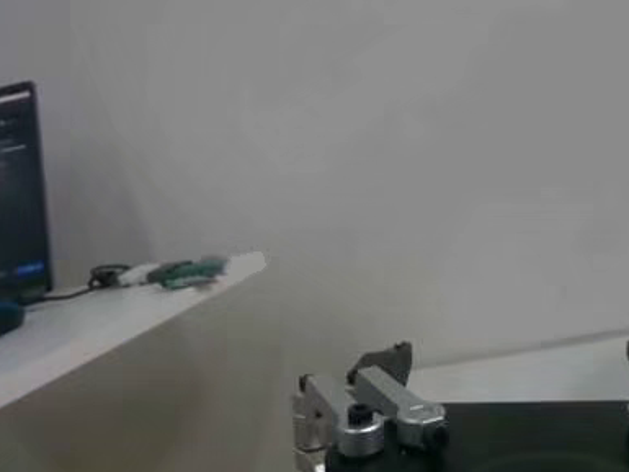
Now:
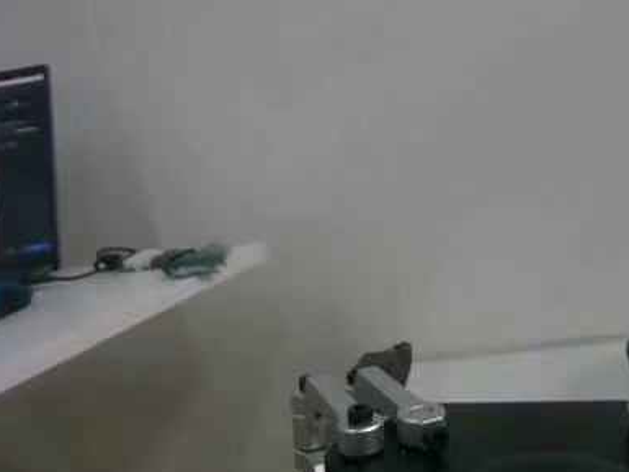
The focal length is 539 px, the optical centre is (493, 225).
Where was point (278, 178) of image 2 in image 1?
[274, 186]
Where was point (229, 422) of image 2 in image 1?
[236, 439]
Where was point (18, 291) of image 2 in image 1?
[9, 311]
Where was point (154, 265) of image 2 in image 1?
[150, 279]
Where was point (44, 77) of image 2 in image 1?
[31, 94]
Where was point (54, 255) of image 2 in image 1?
[47, 276]
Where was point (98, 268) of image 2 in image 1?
[93, 286]
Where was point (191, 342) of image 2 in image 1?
[193, 359]
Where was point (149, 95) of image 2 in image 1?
[139, 108]
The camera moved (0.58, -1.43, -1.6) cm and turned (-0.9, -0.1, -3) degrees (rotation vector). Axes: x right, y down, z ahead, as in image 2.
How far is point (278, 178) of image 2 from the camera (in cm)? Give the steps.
Same point in image 1: (274, 186)
Lens distortion: small
Corrected for the turn = (274, 186) rotated by (0.9, 0.1, 3) degrees = (277, 166)
Parallax in y = 166 − 178 = -12 px
Pixels from centre = 166 − 225 = -59 px
Depth = (focal length × move down − pixels from centre × move ahead) / parallax = (539 × (-1.43) − (-59) × (-1.6)) / (-12) = (-770.77 − 94.4) / (-12) = -865.17 / (-12) = 72.1 cm
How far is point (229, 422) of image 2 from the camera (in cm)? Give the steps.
Same point in image 1: (236, 439)
Lens distortion: small
Corrected for the turn = (236, 439) rotated by (0.9, 0.1, 3) degrees = (228, 416)
Parallax in y = 416 − 422 = -6 px, too small to triangulate
Depth by eye ≈ 80.2 cm
